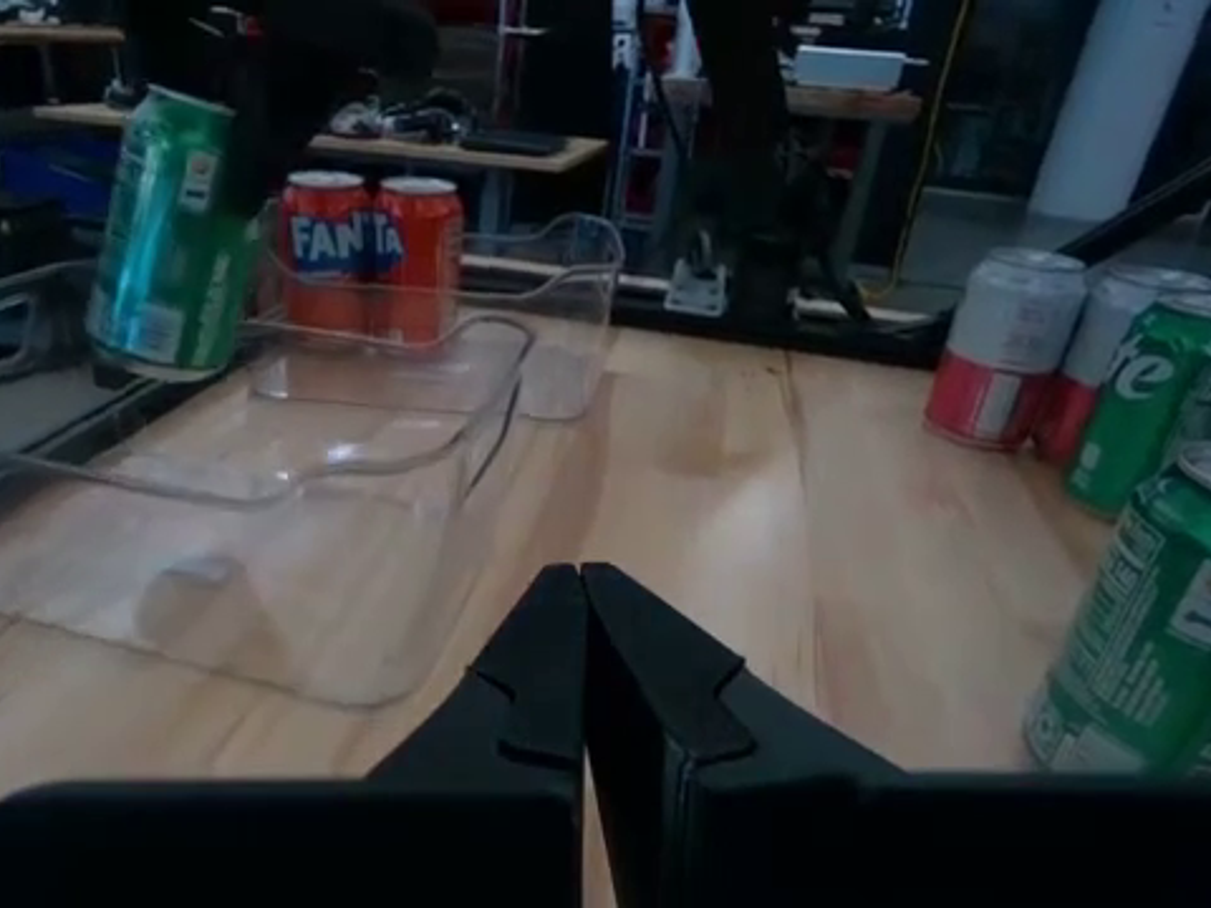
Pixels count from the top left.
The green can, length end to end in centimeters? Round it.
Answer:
approximately 12 cm
